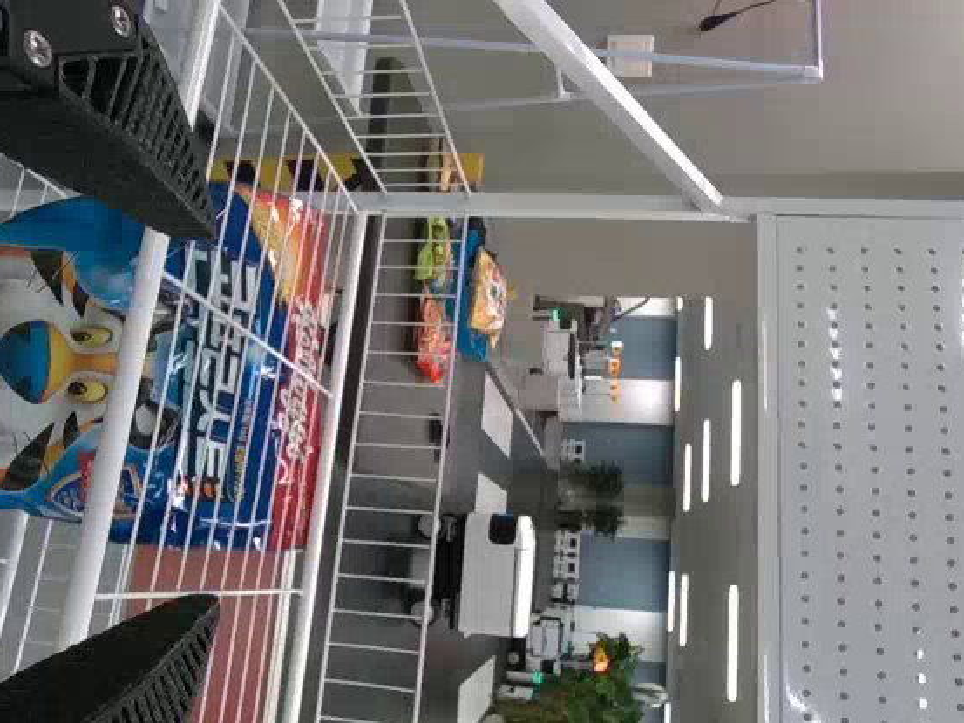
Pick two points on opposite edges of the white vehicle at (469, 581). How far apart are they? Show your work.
Physical span ≈ 70.2 cm
Edge pixels: (465, 633), (476, 513)
Span in the image = sqrt((476 - 465)^2 + (633 - 513)^2) = 121 px
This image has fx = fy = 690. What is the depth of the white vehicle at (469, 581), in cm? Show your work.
Depth = focal length * physical span / span in the image = 690 * 70.2 / 121 = 400.3 cm
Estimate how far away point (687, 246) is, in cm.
190.3
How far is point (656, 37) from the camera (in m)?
1.807
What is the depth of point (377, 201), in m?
0.605
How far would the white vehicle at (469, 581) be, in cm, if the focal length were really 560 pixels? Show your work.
Depth = focal length * physical span / span in the image = 560 * 70.2 / 121 = 324.9 cm
